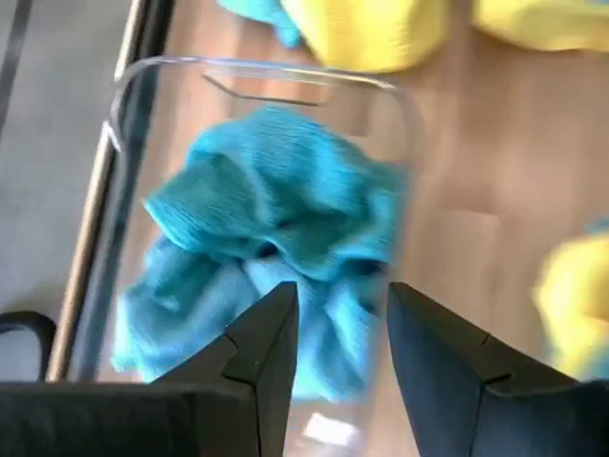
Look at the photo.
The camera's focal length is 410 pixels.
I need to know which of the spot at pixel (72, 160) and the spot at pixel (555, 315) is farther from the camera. the spot at pixel (72, 160)
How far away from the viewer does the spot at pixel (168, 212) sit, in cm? 21.8 centimetres
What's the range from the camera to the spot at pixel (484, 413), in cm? 5.8 centimetres
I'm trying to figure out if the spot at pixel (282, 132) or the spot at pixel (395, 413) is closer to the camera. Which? the spot at pixel (282, 132)
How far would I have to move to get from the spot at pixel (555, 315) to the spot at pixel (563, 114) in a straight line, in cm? 12.9 centimetres
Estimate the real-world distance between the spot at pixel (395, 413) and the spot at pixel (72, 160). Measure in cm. 151.4 centimetres
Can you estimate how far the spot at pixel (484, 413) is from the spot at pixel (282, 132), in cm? 17.3 centimetres
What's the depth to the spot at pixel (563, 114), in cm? 25.3 centimetres
